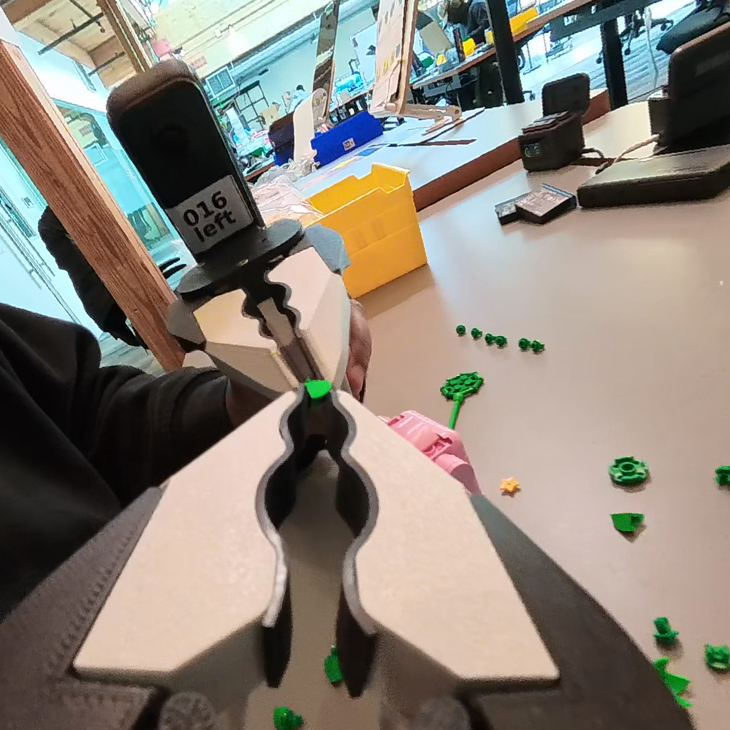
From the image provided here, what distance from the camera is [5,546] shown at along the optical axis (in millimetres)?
243

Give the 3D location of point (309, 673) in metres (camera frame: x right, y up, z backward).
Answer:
(-0.026, -0.141, -0.208)

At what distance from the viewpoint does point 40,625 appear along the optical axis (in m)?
0.06

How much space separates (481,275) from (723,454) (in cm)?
32.3

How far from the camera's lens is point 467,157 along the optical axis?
2.998 feet

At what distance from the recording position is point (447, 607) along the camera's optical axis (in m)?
0.07

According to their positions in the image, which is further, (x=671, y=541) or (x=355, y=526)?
(x=671, y=541)

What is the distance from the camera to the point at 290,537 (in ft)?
0.96

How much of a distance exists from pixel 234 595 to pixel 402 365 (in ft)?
1.21

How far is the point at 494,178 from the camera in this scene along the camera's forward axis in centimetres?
84.0

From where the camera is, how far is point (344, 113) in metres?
4.42

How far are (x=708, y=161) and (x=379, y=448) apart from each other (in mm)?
496

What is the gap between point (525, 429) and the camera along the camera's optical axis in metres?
0.30

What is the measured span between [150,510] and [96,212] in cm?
202.0

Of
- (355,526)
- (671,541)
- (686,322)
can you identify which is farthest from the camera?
(686,322)

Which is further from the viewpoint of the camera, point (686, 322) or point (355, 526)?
point (686, 322)

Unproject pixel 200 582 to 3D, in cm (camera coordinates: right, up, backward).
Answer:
(-2.5, -3.3, -7.0)
